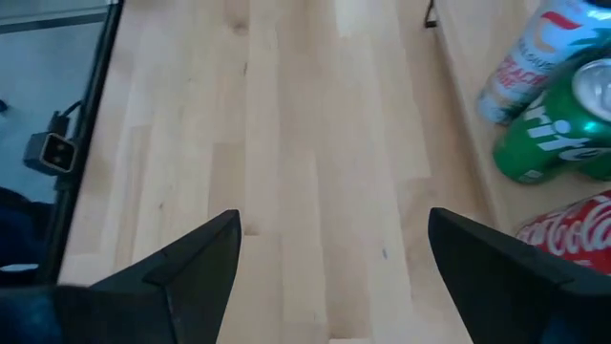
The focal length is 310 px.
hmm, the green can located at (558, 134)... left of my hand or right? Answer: Right, as far as I can tell.
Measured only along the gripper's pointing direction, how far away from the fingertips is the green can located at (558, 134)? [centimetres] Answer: It's 13.8 centimetres.
